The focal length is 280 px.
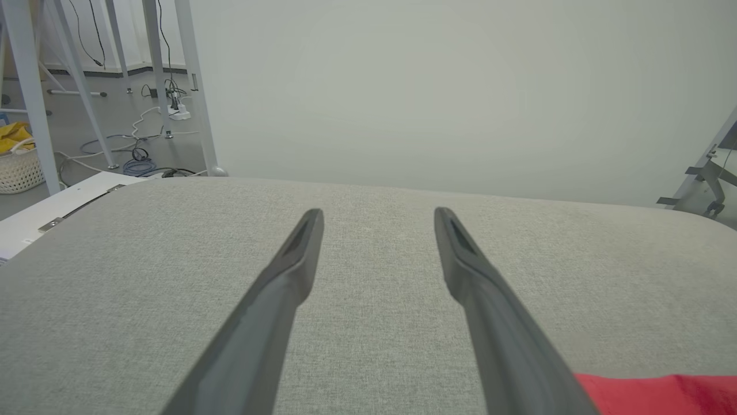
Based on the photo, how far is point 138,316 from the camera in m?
0.217

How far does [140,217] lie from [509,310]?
15.75 inches

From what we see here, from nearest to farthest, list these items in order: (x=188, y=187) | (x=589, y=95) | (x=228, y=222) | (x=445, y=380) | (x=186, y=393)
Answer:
1. (x=186, y=393)
2. (x=445, y=380)
3. (x=228, y=222)
4. (x=188, y=187)
5. (x=589, y=95)

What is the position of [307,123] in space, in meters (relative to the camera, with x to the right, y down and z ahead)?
(-0.132, -0.165, 0.618)

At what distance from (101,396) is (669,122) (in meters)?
0.995

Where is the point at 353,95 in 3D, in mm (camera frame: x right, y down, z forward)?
(-27, -213, 583)

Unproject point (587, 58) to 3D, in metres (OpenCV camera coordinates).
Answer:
(0.432, -0.274, 0.533)

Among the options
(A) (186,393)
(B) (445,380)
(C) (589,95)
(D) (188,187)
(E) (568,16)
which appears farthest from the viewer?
(C) (589,95)

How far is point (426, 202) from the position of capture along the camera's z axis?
409mm

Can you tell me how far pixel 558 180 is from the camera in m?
0.680

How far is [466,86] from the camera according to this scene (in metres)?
0.567

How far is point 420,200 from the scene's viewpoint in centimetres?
41.5

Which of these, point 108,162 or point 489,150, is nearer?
point 489,150

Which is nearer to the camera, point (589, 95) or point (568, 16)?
point (568, 16)

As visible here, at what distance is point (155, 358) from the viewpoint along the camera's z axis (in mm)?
191

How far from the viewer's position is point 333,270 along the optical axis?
272 mm

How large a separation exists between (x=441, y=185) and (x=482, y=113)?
189 millimetres

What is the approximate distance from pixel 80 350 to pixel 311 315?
0.167 metres

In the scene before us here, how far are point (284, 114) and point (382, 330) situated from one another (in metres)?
0.517

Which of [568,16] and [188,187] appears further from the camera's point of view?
[568,16]

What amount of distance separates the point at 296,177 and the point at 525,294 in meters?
0.555

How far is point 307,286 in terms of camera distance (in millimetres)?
84

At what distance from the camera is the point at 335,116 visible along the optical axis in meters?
0.607
